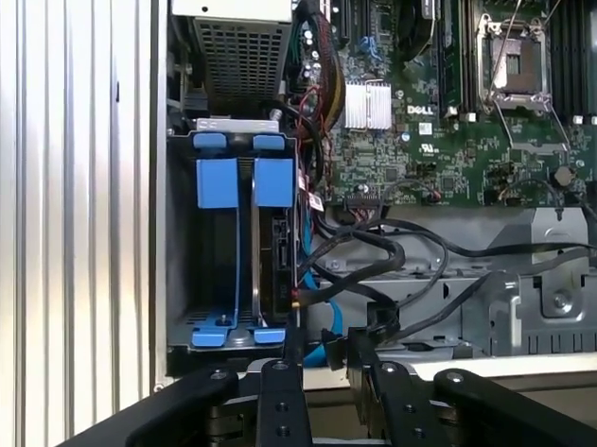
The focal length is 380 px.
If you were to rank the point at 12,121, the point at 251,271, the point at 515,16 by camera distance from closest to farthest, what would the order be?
the point at 251,271, the point at 12,121, the point at 515,16

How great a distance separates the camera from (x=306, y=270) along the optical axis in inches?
8.94

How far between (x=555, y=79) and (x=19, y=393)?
0.58 metres

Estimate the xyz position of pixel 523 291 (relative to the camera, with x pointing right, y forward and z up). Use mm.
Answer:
(170, 281, -52)

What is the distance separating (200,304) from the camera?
0.29m

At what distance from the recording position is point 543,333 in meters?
0.28

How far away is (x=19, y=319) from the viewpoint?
316 mm

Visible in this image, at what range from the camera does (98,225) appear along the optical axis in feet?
1.09

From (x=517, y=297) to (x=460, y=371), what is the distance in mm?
127

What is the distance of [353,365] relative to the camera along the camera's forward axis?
0.445ft

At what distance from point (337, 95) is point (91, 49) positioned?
23.6 centimetres

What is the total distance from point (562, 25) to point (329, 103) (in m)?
0.29

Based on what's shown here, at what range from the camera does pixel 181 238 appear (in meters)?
0.23

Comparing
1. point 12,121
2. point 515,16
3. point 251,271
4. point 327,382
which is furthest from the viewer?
point 515,16

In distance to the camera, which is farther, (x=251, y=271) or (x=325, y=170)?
(x=325, y=170)

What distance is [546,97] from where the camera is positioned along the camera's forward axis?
0.38 m

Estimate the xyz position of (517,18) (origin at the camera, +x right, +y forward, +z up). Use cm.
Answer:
(22.2, 38.1, 20.8)

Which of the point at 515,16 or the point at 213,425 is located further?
the point at 515,16

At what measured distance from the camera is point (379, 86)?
1.150 ft

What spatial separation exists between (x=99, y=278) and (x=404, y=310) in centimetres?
26.1

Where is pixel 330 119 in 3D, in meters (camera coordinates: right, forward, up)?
(0.025, 0.289, 0.080)

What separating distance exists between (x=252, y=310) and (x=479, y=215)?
269mm

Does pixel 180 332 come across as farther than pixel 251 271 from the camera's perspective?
No
